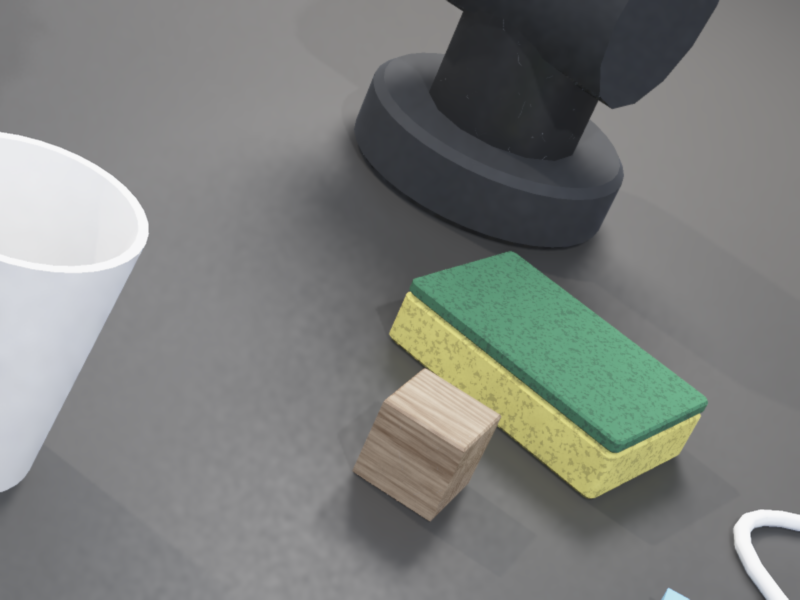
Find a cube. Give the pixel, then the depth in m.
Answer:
(426, 443), 0.599 m

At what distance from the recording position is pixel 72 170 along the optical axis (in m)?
0.537

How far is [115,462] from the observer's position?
57.3 cm

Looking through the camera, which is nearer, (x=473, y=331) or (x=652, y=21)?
(x=473, y=331)

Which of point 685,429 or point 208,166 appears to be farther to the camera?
point 208,166

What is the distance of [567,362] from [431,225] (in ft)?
0.479

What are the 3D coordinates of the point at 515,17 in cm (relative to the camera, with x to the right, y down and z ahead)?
(5.2, -12.8, 78.3)

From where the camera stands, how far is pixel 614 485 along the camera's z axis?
2.188ft

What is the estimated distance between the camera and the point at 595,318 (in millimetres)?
719

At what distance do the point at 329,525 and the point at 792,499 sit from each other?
0.743 ft

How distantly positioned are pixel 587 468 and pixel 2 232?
239 mm

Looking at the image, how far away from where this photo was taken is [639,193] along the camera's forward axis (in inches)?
36.40

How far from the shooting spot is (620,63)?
77.5 centimetres

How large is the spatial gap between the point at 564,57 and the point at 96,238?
0.305 meters

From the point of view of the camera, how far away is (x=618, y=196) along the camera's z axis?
0.911 m

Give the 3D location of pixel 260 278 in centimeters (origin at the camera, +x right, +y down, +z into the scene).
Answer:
(-5.7, -0.9, 70.6)

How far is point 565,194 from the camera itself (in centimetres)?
80.5

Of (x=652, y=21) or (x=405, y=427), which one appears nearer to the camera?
(x=405, y=427)
